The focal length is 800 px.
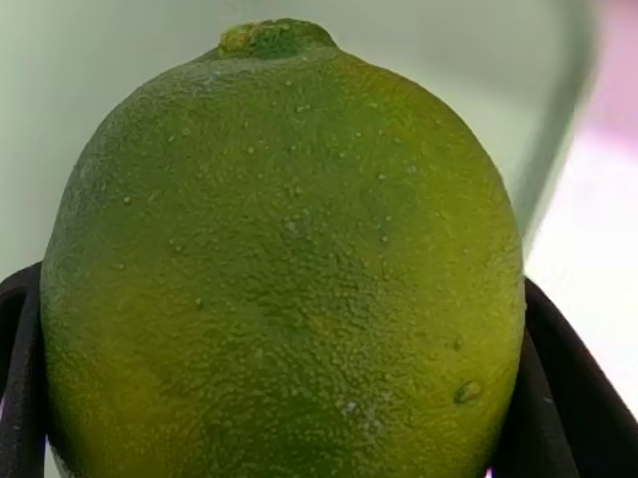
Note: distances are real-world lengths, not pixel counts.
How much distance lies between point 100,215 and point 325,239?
2.8 cm

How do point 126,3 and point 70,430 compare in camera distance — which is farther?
point 126,3

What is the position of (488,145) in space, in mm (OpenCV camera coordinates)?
(48, -26, 248)

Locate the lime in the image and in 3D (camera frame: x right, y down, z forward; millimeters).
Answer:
[280,342], at (-4, 11, 85)

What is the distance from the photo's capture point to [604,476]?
99 millimetres

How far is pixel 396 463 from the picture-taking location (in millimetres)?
89

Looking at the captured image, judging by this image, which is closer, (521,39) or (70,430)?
(70,430)

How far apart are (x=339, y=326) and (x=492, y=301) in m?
0.021

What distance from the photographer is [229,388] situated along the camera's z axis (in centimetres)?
8.5

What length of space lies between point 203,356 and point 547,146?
0.600ft

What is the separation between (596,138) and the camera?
251 mm

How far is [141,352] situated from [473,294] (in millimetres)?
38

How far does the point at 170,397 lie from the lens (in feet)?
0.284

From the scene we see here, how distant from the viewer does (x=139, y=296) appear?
8.9 centimetres

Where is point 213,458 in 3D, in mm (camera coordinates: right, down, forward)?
(-12, 24, 86)

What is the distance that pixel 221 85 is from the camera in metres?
0.099

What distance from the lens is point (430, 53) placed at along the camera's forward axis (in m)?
0.249
